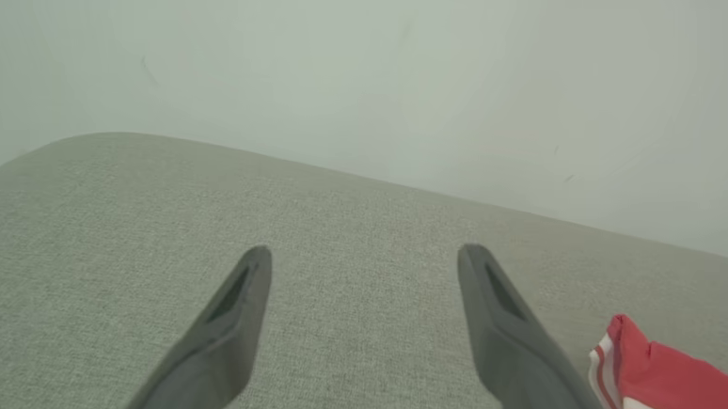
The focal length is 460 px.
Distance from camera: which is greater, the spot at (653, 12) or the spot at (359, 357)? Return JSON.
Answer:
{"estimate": "spot at (653, 12)"}
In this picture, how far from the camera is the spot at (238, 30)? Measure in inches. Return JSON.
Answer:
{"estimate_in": 22.7}
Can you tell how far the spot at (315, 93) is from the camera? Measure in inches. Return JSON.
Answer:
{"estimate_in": 23.8}
